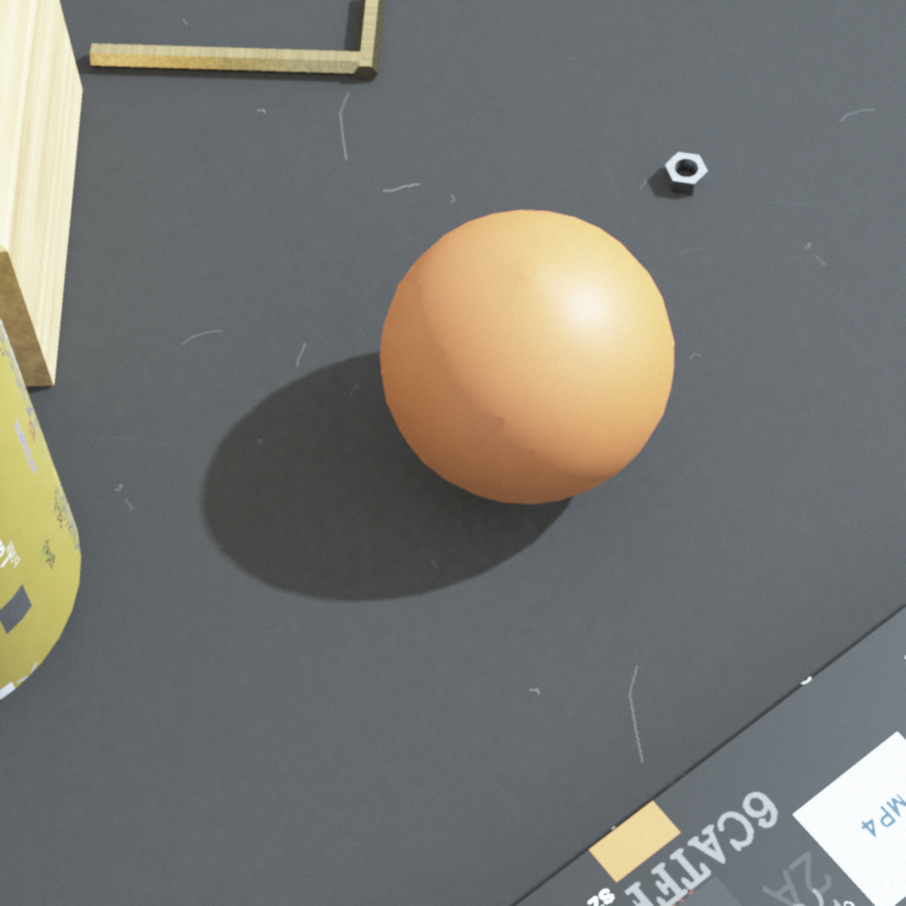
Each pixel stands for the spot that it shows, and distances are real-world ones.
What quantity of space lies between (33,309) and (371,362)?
83 millimetres

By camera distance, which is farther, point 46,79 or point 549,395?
point 46,79

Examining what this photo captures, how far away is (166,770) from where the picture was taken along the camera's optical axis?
44.1 centimetres

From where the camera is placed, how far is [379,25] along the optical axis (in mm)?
548

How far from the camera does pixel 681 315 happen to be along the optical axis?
1.647 feet

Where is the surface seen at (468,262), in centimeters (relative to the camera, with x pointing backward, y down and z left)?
(-43.3, -4.1, -0.3)

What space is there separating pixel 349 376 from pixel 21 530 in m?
0.109

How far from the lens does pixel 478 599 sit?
1.515ft

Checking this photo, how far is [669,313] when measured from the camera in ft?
1.648

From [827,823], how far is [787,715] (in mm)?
24

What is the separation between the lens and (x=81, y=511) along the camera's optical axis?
0.476 metres

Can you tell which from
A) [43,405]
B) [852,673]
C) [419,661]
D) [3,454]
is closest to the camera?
[3,454]

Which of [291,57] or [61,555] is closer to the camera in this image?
[61,555]

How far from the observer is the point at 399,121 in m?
0.536

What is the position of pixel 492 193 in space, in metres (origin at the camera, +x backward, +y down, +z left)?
(-0.523, -0.068, -0.010)

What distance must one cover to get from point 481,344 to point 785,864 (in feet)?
0.406

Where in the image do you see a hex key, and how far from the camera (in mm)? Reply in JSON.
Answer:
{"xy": [256, 58], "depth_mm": 541}

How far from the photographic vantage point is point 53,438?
486mm
